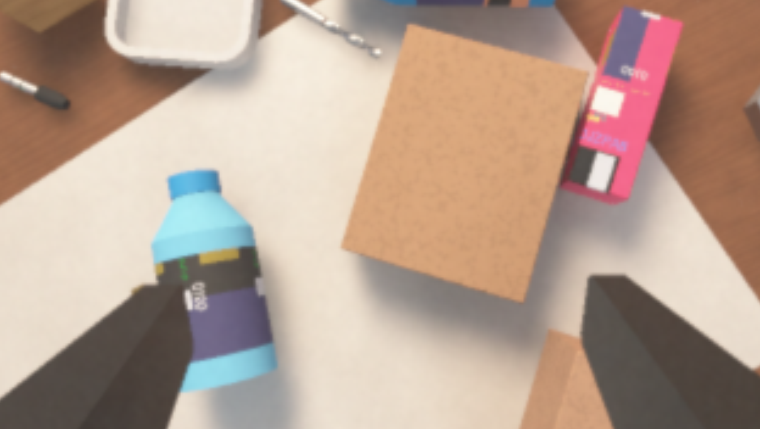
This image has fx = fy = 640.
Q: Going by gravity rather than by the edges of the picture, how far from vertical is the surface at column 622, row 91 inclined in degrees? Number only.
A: 90
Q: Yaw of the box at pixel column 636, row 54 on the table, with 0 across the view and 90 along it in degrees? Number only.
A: 71
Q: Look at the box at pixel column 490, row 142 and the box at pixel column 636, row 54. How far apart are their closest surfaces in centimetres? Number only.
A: 0.5
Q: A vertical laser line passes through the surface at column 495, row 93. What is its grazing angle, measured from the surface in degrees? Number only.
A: 90
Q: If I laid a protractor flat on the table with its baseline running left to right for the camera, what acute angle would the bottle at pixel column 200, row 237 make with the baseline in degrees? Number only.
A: 79
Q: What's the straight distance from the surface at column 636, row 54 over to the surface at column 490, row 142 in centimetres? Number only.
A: 9.8
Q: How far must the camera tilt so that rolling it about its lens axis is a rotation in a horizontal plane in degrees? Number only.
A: 8
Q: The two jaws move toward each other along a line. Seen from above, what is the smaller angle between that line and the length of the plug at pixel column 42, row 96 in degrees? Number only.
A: 25
